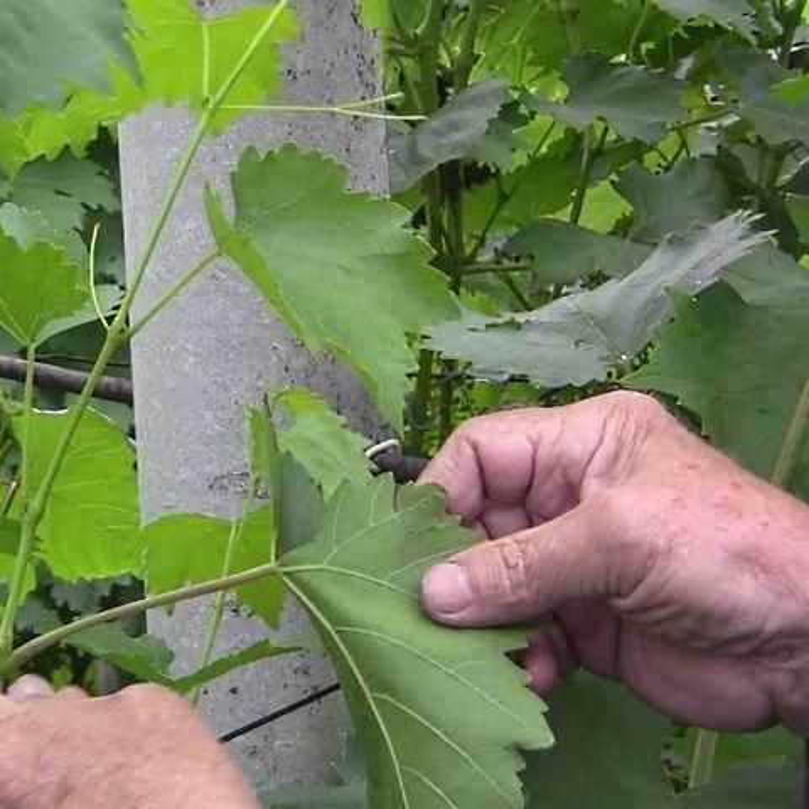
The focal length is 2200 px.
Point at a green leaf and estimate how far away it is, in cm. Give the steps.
Location: (595, 316)
Edges: (474, 369), (760, 241)
Size in the image = √((760 − 474)² + (369 − 241)²) = 313 px
Real size ≈ 11.5 cm
Distance = focal length × real size / size in the image = 2200 × 11.5 / 313 = 80.8 cm
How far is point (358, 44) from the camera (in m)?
0.782
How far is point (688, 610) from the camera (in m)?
0.702
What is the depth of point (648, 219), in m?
1.030
